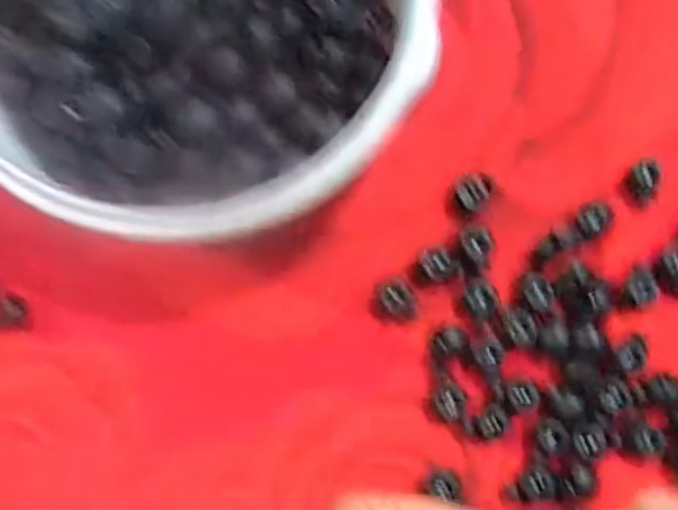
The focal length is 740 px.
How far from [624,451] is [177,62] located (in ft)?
0.73

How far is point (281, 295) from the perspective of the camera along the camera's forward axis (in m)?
0.30

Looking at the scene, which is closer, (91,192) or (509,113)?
(91,192)

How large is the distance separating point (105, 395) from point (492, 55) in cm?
21.1

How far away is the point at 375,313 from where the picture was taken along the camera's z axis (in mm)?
299

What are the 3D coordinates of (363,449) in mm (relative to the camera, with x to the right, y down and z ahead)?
(10, 79, 295)

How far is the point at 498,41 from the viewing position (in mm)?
314

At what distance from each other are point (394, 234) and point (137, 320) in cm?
10.9

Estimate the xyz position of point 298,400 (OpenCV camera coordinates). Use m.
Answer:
(-0.016, 0.059, 0.297)

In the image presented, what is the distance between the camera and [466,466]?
0.951 feet

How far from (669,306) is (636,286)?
1.7 cm

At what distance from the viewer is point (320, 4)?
26.4 centimetres

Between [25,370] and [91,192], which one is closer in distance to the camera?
[91,192]

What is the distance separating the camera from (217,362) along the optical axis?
0.30m

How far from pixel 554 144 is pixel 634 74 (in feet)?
0.15

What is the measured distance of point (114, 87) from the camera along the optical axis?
25.7 centimetres

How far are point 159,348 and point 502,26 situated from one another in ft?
0.64

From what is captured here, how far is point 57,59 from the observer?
0.26 metres

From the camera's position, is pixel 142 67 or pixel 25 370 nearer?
pixel 142 67

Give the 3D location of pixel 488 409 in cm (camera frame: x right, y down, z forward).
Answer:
(6.0, 6.2, 28.8)

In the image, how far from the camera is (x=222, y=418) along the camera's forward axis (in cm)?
29.4
